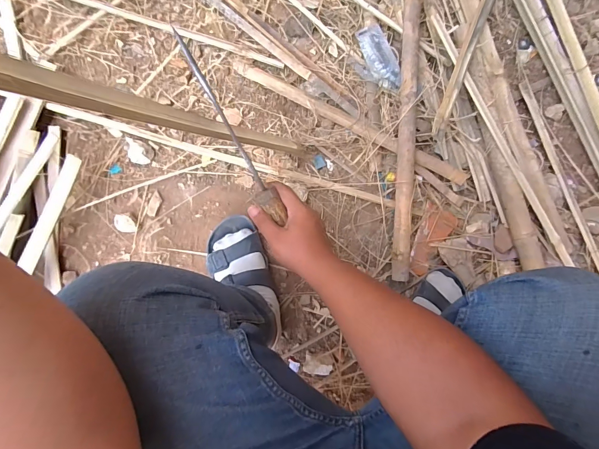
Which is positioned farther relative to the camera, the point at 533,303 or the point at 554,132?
the point at 554,132

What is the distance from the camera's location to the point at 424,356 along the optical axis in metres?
0.280

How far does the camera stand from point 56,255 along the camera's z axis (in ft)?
2.351

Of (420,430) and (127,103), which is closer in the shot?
(420,430)

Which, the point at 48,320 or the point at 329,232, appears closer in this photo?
the point at 48,320

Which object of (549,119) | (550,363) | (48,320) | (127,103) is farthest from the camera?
(549,119)

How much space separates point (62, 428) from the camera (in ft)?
0.627

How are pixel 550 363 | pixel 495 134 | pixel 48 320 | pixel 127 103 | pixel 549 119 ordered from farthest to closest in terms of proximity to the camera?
pixel 549 119 > pixel 495 134 > pixel 127 103 > pixel 550 363 > pixel 48 320

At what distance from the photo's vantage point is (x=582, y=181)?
2.120ft

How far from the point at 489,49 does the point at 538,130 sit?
20.2 cm

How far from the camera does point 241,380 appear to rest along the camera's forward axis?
0.316 meters

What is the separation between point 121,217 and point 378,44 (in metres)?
0.631

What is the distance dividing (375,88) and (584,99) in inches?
17.67

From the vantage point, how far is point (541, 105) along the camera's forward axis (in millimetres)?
669

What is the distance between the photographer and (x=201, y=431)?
0.919ft

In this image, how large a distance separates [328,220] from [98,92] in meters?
0.465

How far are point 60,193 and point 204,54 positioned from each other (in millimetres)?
385

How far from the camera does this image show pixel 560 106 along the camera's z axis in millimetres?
648

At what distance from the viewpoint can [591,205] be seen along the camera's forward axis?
640 mm

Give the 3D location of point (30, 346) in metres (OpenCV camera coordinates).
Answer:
(-0.136, 0.062, 0.185)

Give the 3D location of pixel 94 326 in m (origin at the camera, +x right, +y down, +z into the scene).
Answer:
(-0.147, 0.074, 0.258)

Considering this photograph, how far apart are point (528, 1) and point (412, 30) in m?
0.286

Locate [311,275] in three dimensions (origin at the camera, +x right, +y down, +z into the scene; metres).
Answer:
(0.018, 0.061, 0.397)
